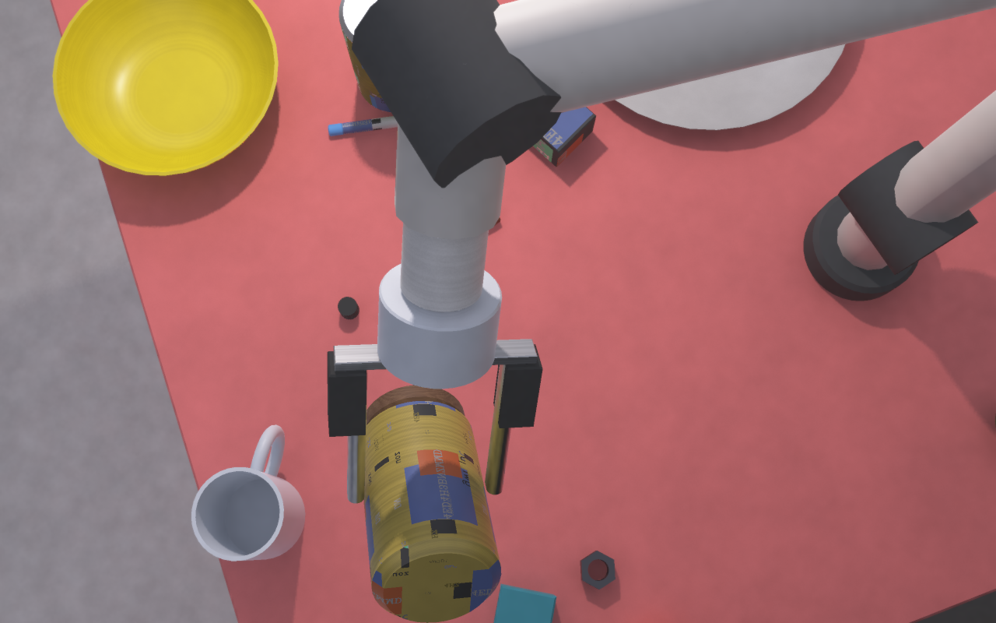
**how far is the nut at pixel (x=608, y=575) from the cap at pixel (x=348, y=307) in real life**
About 11.7in.

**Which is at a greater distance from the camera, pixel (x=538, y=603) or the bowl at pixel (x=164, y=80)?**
The bowl at pixel (x=164, y=80).

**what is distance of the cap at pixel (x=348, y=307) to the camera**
About 34.2in.

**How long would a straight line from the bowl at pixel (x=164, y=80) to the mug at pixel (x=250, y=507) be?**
About 14.8in.

